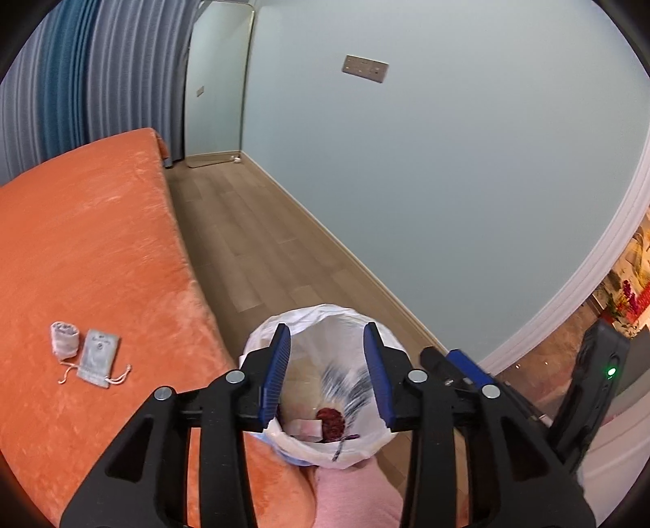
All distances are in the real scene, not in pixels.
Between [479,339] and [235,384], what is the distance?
1027mm

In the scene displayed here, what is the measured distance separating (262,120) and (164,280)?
157.3cm

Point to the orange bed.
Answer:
(81, 244)

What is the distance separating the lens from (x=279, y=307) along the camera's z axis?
3.349 ft

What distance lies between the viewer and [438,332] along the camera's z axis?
984 mm

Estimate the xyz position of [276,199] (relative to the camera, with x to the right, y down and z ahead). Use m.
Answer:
(-0.328, -0.430, 1.596)

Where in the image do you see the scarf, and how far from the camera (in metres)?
(349, 390), 0.475 metres

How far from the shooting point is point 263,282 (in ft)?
3.590

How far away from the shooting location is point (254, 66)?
1412 millimetres

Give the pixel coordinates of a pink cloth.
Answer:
[358, 496]

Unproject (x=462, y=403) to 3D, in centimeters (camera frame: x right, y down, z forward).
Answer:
(4.7, 4.8, 6.6)

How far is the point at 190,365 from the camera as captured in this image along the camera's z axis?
0.315 m

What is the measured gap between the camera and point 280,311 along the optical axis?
1007mm

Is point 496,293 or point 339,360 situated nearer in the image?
point 339,360

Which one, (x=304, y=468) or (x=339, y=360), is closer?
(x=304, y=468)

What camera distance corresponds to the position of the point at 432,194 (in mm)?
833

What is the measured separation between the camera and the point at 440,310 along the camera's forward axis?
949 mm

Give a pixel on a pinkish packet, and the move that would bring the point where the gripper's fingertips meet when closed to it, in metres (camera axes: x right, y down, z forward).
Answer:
(307,429), offset (-0.035, 0.278, 0.270)

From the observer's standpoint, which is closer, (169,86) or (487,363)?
(487,363)

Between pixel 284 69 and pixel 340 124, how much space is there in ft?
2.164

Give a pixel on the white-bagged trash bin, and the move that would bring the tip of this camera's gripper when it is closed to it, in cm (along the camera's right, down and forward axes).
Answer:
(325, 311), offset (0.0, 4.3, 27.8)

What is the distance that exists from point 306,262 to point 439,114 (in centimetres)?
90.4
